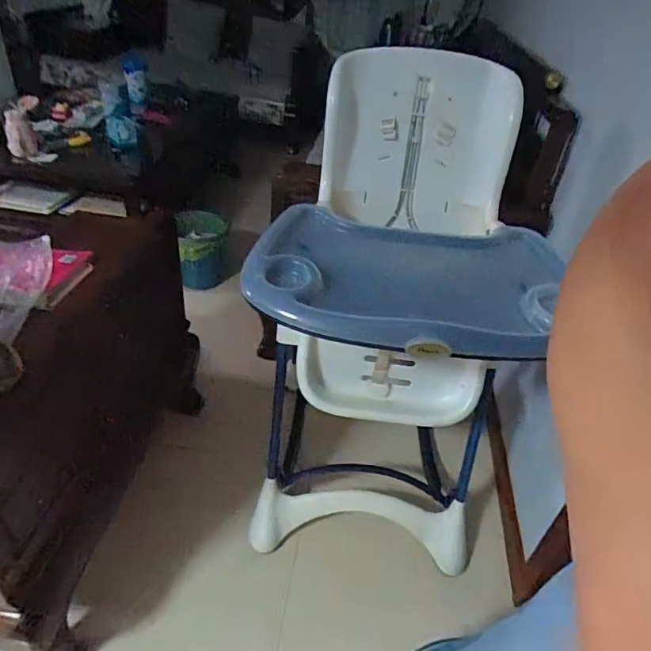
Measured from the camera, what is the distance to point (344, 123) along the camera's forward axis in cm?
111.8

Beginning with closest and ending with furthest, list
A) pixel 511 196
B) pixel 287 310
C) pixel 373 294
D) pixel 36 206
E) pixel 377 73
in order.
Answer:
pixel 287 310, pixel 373 294, pixel 377 73, pixel 511 196, pixel 36 206

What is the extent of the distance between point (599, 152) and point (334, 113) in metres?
0.890

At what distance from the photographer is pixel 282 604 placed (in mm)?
1247

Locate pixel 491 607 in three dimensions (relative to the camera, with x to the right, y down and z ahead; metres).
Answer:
(0.413, 0.703, 1.247)

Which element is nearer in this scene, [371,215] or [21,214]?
[371,215]

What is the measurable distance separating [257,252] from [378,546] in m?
0.869

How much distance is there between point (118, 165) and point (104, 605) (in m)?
1.848

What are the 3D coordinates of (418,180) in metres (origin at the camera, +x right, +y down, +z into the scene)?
(0.219, -0.341, 1.181)

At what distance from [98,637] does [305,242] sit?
0.969 metres

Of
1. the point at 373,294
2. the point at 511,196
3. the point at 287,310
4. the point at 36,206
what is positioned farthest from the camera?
the point at 36,206

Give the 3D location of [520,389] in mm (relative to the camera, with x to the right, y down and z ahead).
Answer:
(494, 161, 1267)

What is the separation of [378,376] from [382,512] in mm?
415

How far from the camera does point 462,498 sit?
127.7cm

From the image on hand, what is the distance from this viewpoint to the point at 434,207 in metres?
1.241

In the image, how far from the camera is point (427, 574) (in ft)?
4.192

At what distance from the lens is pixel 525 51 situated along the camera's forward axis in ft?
4.790

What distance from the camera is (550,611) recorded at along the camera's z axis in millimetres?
545

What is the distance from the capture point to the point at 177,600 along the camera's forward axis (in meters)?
1.191

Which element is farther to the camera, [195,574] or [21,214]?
[21,214]

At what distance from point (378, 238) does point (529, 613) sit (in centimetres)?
60.6

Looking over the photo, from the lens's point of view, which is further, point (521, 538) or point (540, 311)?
point (521, 538)

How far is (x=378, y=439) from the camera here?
4.973 ft
